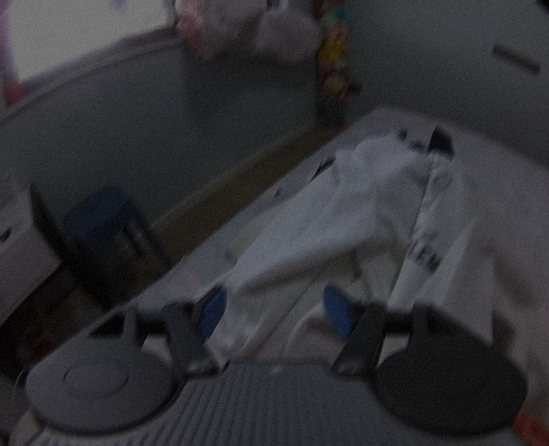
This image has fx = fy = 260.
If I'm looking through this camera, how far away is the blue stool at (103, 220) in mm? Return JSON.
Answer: {"estimate_mm": 648}
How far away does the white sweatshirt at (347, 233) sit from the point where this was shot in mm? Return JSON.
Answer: {"estimate_mm": 251}
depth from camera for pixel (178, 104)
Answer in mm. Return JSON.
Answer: {"estimate_mm": 1035}
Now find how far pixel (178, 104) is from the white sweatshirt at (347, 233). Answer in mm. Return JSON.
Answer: {"estimate_mm": 1116}
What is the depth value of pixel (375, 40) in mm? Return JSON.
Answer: {"estimate_mm": 1473}
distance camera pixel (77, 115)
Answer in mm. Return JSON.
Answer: {"estimate_mm": 680}
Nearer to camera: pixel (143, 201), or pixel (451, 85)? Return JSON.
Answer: {"estimate": "pixel (143, 201)"}
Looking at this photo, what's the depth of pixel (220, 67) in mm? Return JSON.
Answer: {"estimate_mm": 1110}
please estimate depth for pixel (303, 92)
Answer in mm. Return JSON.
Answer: {"estimate_mm": 1774}
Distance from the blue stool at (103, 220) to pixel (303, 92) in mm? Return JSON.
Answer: {"estimate_mm": 1708}
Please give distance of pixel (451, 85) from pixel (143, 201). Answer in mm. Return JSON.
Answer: {"estimate_mm": 2158}
